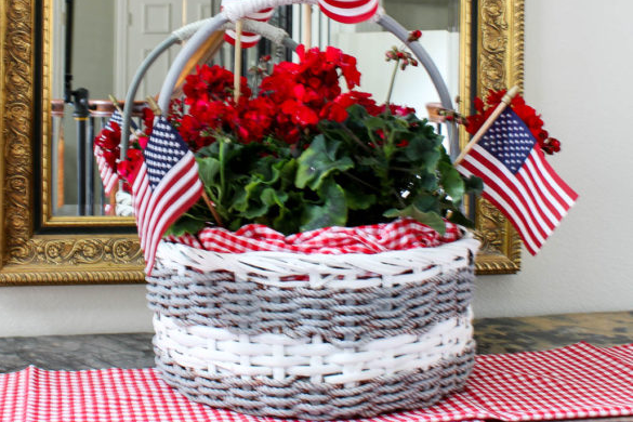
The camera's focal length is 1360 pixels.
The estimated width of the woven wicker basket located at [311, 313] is 0.38 metres.
